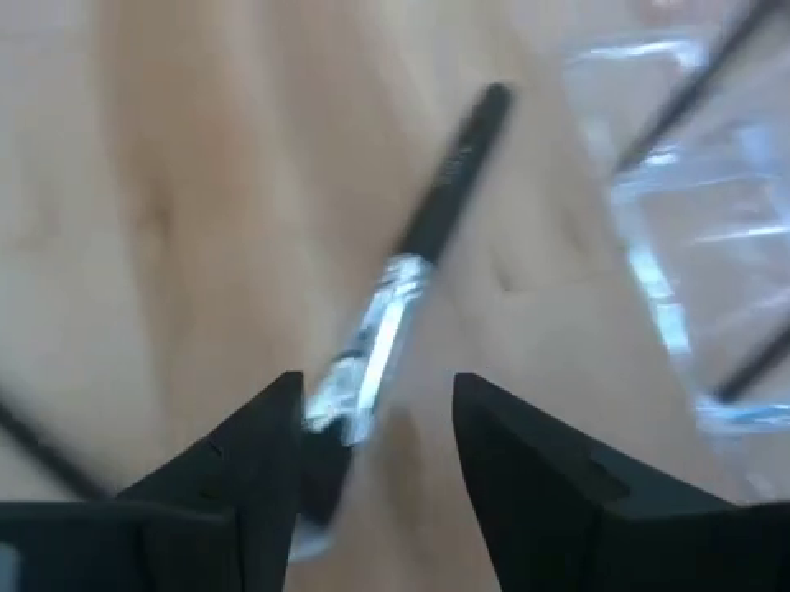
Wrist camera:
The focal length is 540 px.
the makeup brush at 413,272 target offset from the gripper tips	right: 0.4 inches, then up: 0.5 inches, then forward: 1.4 inches
